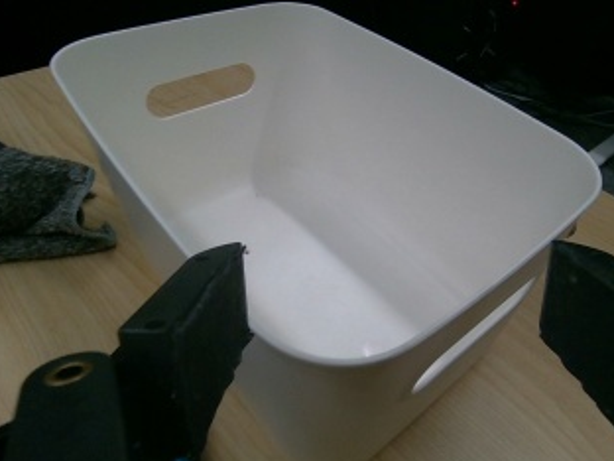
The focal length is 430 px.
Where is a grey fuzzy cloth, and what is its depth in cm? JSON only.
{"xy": [14, 192], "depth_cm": 28.9}
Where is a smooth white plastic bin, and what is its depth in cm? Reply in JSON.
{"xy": [396, 192], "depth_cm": 34.3}
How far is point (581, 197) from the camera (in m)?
0.220
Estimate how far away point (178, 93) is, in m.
0.493
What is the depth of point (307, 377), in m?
0.120
